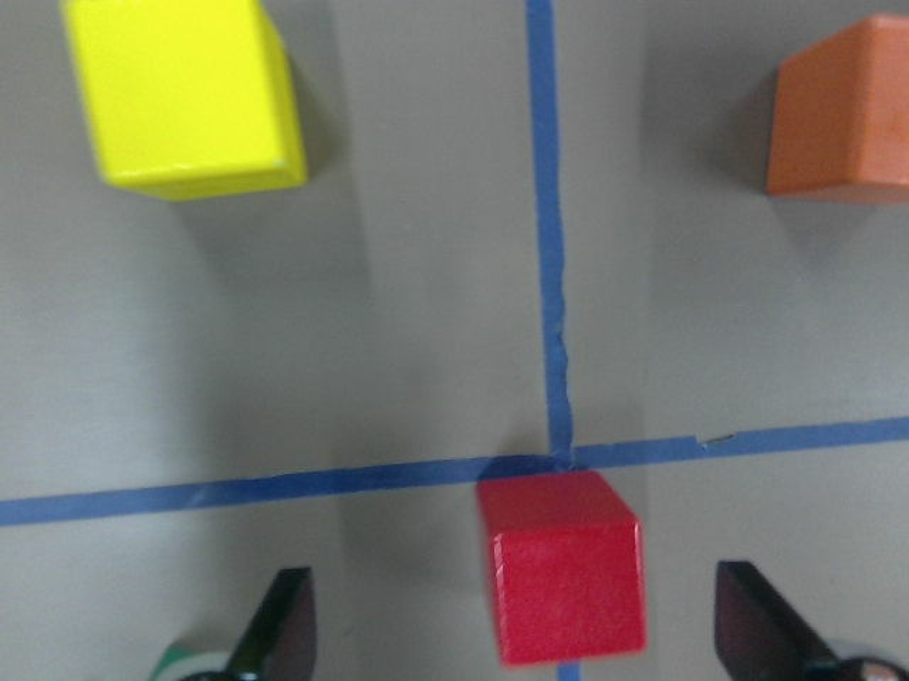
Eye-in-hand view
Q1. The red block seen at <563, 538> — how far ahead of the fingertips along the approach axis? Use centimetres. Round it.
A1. 5

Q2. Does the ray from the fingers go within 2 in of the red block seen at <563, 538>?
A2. yep

